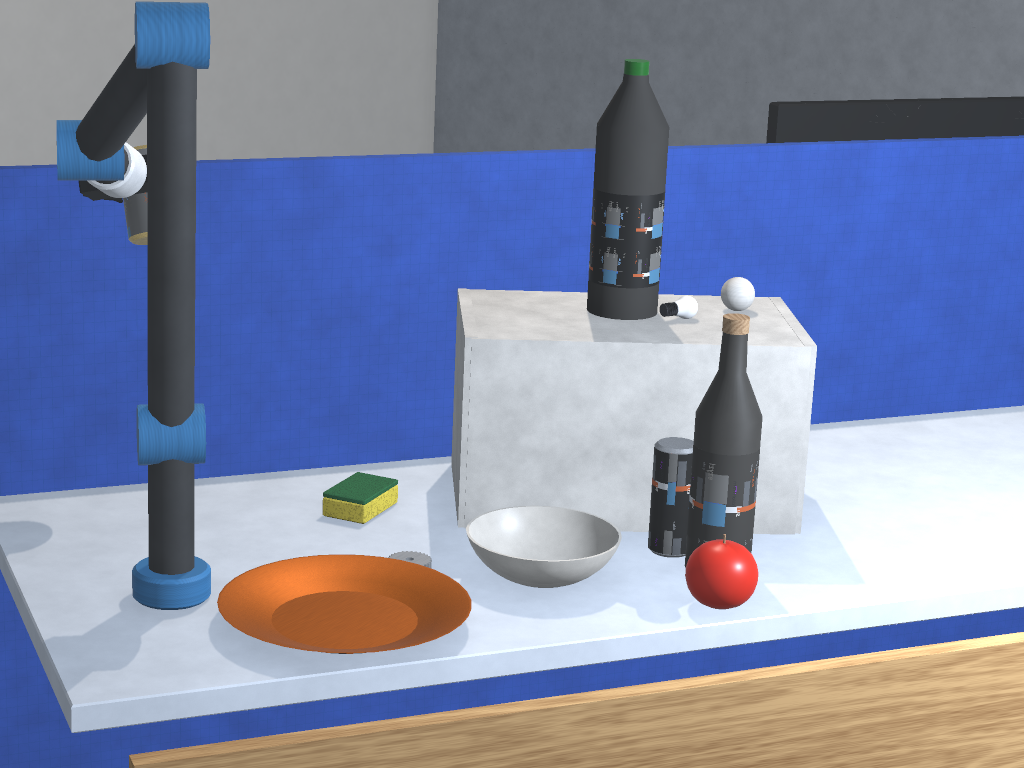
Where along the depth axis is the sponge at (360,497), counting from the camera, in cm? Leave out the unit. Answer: 248
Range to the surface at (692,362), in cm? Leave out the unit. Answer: 243
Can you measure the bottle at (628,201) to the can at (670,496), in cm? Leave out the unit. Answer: 36
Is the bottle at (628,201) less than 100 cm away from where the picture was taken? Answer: No
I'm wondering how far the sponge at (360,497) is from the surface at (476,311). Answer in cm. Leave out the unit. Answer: 27
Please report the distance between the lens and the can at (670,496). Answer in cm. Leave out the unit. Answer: 239
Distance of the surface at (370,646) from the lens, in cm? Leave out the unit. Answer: 213
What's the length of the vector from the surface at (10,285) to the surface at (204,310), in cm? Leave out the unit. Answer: 25
